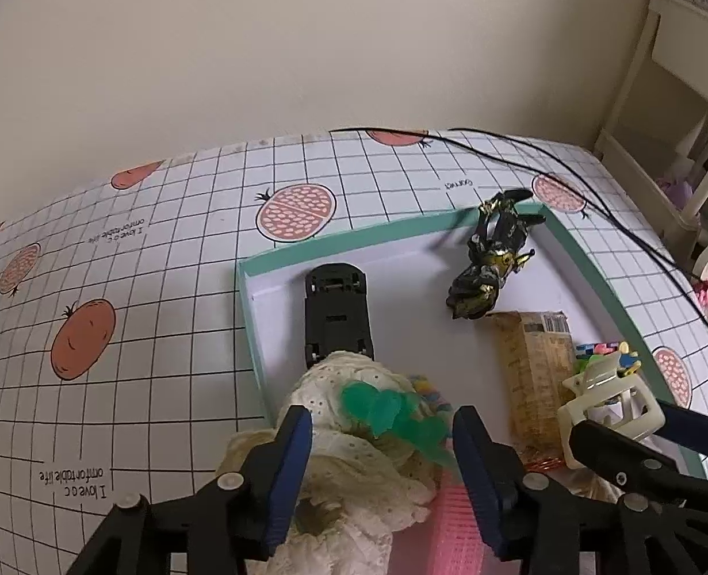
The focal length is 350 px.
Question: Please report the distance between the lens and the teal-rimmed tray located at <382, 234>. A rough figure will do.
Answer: 23 cm

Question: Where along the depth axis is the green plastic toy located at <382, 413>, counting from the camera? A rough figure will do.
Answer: 13 cm

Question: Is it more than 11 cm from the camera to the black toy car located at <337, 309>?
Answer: Yes

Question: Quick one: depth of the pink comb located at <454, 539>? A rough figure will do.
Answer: 11 cm

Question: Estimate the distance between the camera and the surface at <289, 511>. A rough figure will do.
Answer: 8 cm

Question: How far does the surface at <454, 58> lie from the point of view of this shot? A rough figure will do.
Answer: 35 cm

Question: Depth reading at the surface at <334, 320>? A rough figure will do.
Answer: 18 cm

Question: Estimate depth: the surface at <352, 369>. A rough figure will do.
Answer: 15 cm

